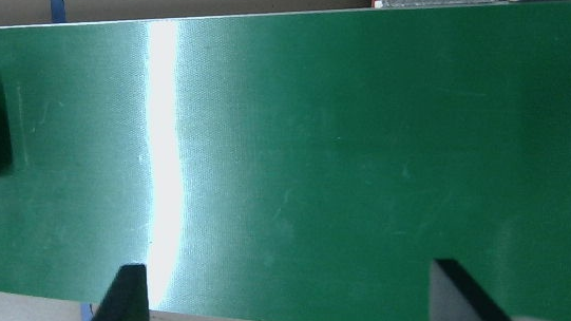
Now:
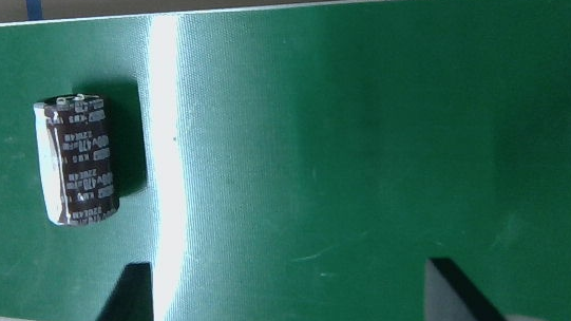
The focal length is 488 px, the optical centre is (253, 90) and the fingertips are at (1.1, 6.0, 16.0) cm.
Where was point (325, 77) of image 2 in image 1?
[322, 78]
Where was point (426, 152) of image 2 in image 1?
[420, 148]
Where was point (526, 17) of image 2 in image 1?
[506, 26]
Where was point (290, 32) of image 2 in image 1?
[294, 36]
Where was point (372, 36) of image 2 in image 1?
[368, 41]
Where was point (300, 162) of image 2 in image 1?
[296, 155]
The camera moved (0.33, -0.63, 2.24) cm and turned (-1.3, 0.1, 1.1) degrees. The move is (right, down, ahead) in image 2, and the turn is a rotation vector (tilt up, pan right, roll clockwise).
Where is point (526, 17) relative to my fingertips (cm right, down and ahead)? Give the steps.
Same point in image 1: (506, 26)
Lens distortion: small
Corrected for the turn = (506, 26) rotated by (1.3, -0.1, -1.1) degrees = (504, 10)
Disparity in x = 504 - 526 = -22 px
Pixels from centre = 504 - 253 = 251 px
Depth = (focal length × move right - pixels from centre × move ahead) / disparity = (488 × 0.33 - 251 × 2.24) / (-22) = (161.04 - 562.24) / (-22) = -401.2 / (-22) = 18.2 cm
Right of the camera = (x - centre x) × depth / focal length = (526 - 253) × 18.2 / 488 = 10.2 cm
Down from the camera = (y - centre y) × depth / focal length = (17 - 90) × 18.2 / 488 = -2.7 cm
Offset = (right, down, depth) - fingertips = (10.2, -2.7, 18.2) - (1.1, 6.0, 16.0) = (9.1, -8.7, 2.2) cm
Between the fingers? no
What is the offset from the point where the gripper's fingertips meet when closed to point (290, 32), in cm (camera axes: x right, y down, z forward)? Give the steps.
Same point in image 1: (294, 36)
Lens distortion: small
Corrected for the turn = (294, 36) rotated by (1.3, -0.1, -1.1) degrees = (292, 24)
Disparity in y = 24 - 32 = -8 px, too small to triangulate
Estimated depth ≈ 19.6 cm
Right of the camera = (x - centre x) × depth / focal length = (290 - 253) × 19.6 / 488 = 1.5 cm
Down from the camera = (y - centre y) × depth / focal length = (32 - 90) × 19.6 / 488 = -2.3 cm
Offset = (right, down, depth) - fingertips = (1.5, -2.3, 19.6) - (1.1, 6.0, 16.0) = (0.4, -8.3, 3.6) cm
Between the fingers? no
